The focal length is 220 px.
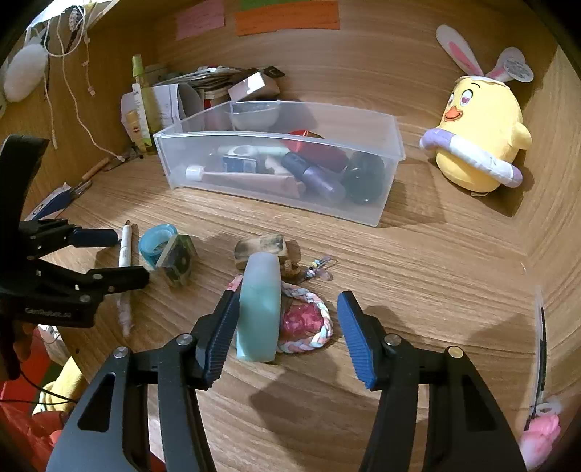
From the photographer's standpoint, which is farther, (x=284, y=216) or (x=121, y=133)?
(x=121, y=133)

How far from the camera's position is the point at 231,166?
0.21 m

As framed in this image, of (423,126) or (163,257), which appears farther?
(423,126)

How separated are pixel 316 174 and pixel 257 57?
0.36 meters

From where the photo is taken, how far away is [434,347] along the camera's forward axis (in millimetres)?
112

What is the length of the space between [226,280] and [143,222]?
0.461 feet

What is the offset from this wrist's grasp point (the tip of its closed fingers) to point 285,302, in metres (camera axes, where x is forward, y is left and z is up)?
(0.016, 0.001, -0.004)

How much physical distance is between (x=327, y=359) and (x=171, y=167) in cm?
26.0

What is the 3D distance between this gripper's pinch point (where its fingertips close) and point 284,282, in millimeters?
23

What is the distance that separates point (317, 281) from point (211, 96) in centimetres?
37.1

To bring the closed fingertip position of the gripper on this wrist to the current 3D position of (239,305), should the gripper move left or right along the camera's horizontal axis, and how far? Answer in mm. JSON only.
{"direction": "left", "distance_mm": 26}

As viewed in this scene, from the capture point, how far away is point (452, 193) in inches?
9.46

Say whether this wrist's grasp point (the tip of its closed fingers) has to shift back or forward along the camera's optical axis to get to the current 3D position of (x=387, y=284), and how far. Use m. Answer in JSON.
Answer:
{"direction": "forward", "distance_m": 0.022}

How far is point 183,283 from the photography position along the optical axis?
155mm

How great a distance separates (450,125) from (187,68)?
0.56 meters

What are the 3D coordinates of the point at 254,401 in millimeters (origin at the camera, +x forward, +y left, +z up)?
(99, 18, -88)

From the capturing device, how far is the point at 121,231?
0.21 meters

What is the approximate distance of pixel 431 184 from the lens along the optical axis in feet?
0.83

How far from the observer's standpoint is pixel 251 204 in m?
0.23

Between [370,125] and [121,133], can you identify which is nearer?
[370,125]

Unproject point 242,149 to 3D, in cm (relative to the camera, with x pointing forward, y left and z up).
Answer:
(18.9, 4.0, 8.4)

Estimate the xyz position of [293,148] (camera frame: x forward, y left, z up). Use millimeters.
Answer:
(170, -6, 74)

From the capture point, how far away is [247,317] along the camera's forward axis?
0.385ft

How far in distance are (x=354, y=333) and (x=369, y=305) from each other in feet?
0.20

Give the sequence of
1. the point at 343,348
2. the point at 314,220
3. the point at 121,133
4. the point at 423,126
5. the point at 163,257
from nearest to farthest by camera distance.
the point at 343,348, the point at 163,257, the point at 314,220, the point at 423,126, the point at 121,133

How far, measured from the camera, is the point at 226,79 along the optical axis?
32.6 centimetres

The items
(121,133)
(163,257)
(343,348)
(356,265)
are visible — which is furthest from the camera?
(121,133)
